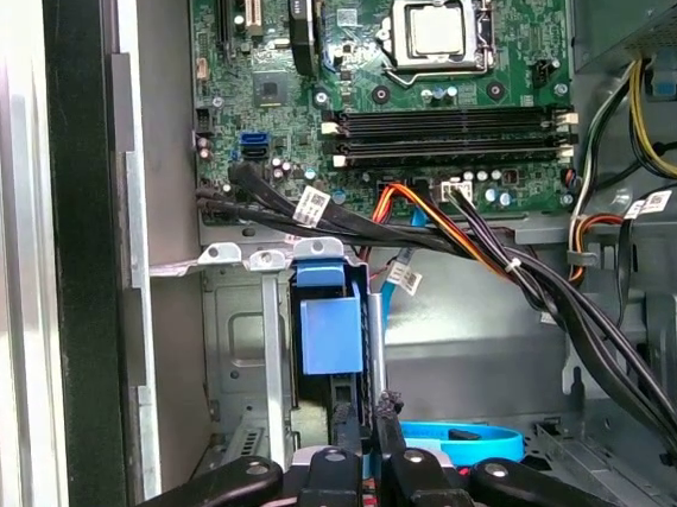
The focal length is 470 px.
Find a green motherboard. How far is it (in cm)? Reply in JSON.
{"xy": [252, 88], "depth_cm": 30.2}
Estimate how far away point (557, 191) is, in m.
0.31
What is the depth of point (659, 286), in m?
0.23
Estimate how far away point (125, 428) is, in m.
0.15
